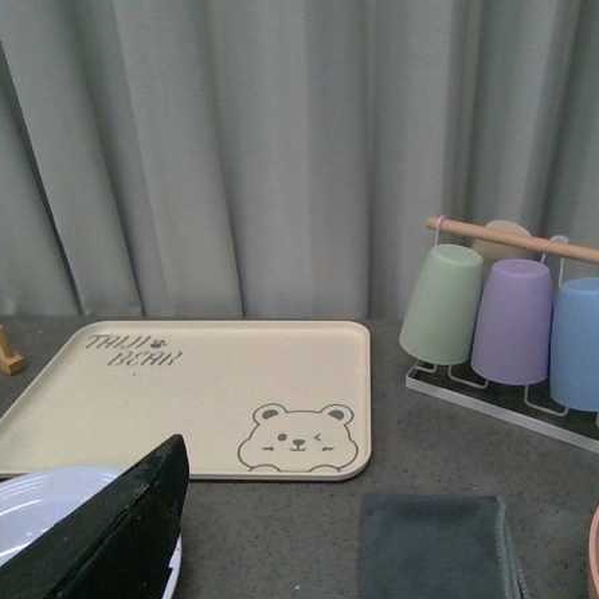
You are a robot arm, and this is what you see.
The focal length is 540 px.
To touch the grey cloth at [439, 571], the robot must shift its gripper 5.4 centimetres to the right, 28.6 centimetres down and 17.8 centimetres forward.
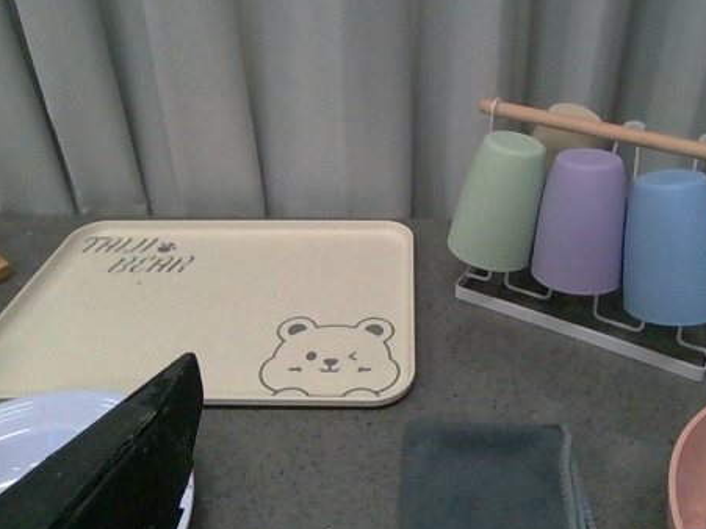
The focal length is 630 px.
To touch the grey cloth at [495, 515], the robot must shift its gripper 5.4 centimetres to the right, 28.7 centimetres down and 17.7 centimetres forward.
